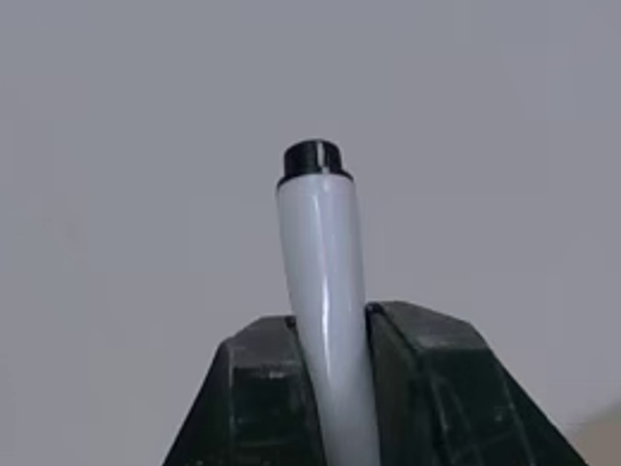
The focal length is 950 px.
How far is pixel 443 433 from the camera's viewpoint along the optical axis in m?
0.07

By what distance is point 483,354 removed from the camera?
7.9cm

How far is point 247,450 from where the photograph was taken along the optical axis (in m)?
0.07

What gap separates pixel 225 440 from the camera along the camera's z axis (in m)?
0.07

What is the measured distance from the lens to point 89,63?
1.343 ft

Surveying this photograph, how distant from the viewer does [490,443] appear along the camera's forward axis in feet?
0.23

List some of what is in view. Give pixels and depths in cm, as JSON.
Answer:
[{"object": "white marker", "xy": [333, 381], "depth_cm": 8.9}]

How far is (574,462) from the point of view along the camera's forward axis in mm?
70

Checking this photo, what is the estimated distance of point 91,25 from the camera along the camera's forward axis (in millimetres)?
409
